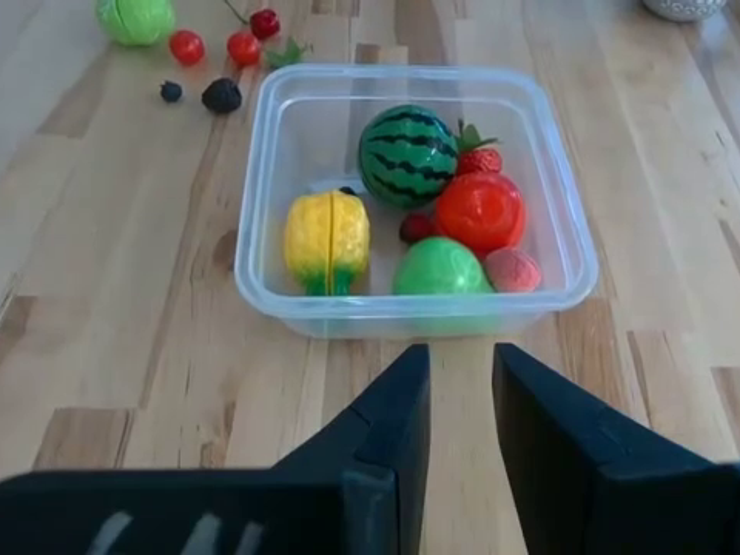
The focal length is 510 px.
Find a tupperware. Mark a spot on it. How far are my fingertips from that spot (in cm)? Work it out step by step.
Where the fingertips would meet: pixel (464, 367), depth ≈ 10.9 cm
Tupperware: pixel (415, 195), depth ≈ 31.1 cm
Ahead = object depth − fingertip depth = 31.1 − 10.9 = 20.2 cm
Right of the fingertips ≈ -1.1 cm
Down from the fingertips ≈ -7.2 cm
Straight-line distance = √(ahead² + right² + down²) = √(20.2² + (-1.1)² + (-7.2)²) = 21.5 cm
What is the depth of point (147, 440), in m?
0.25
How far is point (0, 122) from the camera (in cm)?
35.2
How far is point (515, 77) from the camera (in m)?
0.32
